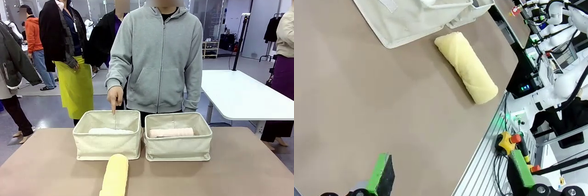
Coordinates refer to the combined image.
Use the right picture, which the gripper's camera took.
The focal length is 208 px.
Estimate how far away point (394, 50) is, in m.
0.447
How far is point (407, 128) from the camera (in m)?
0.392
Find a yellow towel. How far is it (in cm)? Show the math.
Location: (466, 66)
Edges: (446, 35), (490, 100)
Apparent span = √((490 - 446)² + (100 - 35)²) = 78 px
Physical span ≈ 21.4 cm
Depth = focal length · physical span / apparent span = 208 · 21.4 / 78 = 57.1 cm
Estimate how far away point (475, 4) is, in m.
0.794
